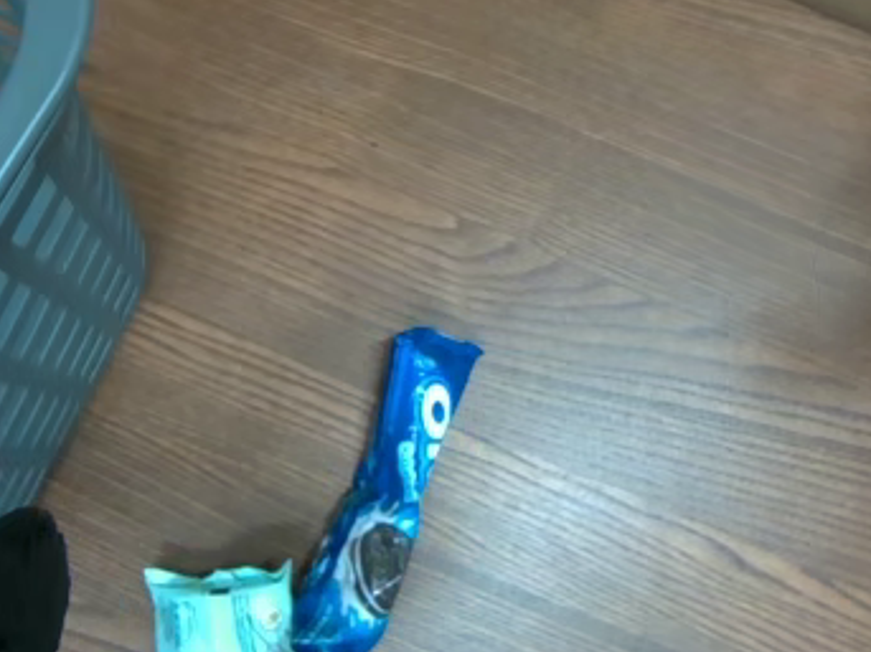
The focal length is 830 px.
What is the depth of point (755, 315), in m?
0.53
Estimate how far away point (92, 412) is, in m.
0.46
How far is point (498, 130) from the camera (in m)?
0.54
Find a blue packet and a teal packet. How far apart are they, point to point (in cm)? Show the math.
Blue packet: pixel (351, 582), depth: about 42.8 cm
Teal packet: pixel (222, 615), depth: about 41.2 cm
Gap across the image: about 6.4 cm
Depth gap = 42.8 - 41.2 = 1.6 cm
Distance = sqrt(gap across the image^2 + depth gap^2) = sqrt(6.4^2 + 1.6^2) = 6.6 cm
